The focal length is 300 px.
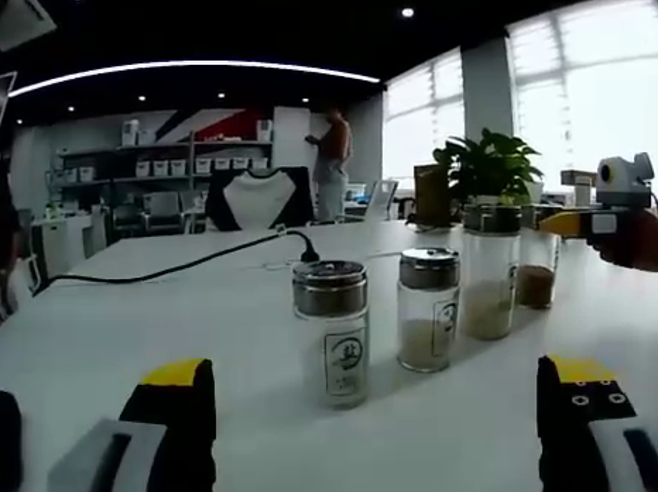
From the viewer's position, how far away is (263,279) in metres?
0.466

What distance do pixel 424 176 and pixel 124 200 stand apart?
136.17 inches

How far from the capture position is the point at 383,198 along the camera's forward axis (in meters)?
2.913

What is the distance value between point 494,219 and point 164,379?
250 millimetres

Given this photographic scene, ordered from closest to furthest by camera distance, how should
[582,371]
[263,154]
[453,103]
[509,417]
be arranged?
[582,371] < [509,417] < [453,103] < [263,154]

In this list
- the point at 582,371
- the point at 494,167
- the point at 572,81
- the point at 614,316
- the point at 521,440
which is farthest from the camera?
the point at 572,81

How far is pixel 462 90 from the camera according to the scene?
105.55 inches

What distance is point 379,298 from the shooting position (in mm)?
372

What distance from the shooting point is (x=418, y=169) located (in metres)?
1.162

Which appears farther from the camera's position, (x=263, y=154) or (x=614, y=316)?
(x=263, y=154)

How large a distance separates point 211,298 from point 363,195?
8.960ft

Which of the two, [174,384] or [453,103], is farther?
[453,103]

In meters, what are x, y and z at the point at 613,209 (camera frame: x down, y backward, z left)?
(-0.041, -0.232, -0.335)

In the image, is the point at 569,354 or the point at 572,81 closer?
the point at 569,354

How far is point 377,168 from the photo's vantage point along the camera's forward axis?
14.562 ft

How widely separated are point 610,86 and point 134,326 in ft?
9.245

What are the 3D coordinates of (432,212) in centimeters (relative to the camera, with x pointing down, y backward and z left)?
(-12.9, -108.3, -39.4)

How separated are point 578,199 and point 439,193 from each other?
0.555 metres

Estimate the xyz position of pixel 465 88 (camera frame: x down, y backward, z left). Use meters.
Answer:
(-1.721, -2.646, -1.417)

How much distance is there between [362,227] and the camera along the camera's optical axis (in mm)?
1134

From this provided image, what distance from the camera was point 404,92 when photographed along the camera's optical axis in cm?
370.0

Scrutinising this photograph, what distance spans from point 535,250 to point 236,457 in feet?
1.081

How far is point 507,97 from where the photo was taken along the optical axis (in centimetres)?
217.3
